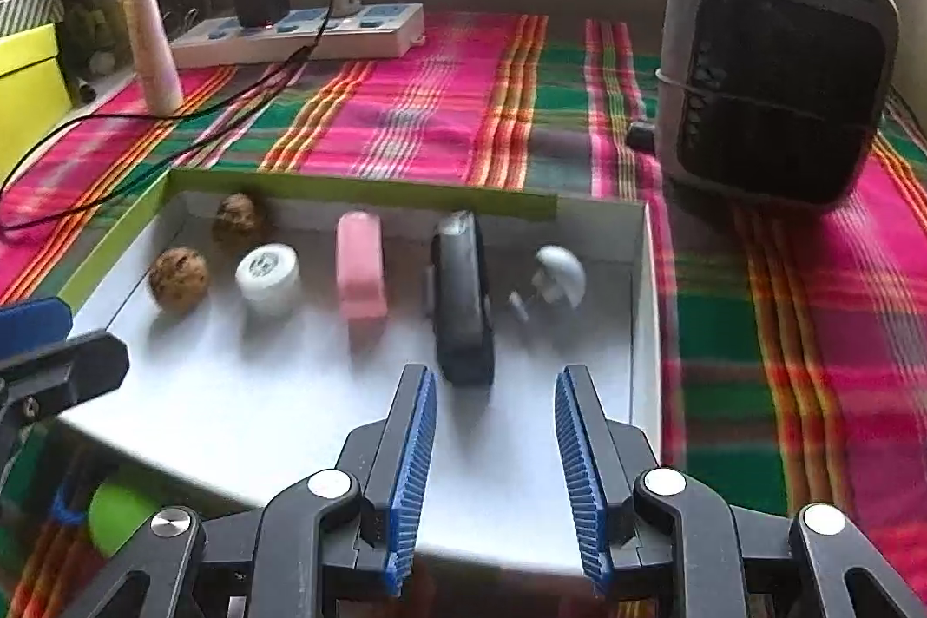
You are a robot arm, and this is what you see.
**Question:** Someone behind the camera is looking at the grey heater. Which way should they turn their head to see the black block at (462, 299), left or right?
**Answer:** Left.

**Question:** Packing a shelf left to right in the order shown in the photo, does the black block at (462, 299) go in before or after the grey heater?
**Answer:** Before.

